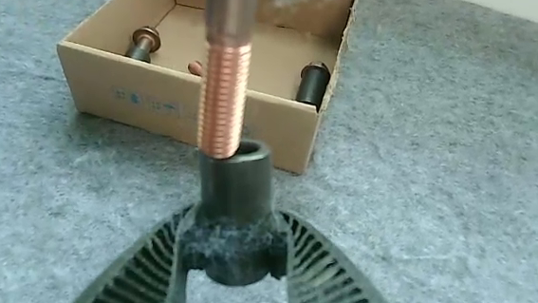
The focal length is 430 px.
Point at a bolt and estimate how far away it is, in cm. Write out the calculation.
Position in the image: (144, 37)
Edges: (132, 39), (157, 48)
Size in pixels = sqrt((157 - 132)**2 + (48 - 39)**2) = 27 px
Real size ~ 1.9 cm
Distance = focal length * real size / size in pixels = 430 * 1.9 / 27 = 30.3 cm
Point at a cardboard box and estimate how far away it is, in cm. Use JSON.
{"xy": [305, 17], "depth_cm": 34.0}
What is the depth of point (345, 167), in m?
0.260
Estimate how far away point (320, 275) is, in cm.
9.5
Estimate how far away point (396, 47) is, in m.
0.355
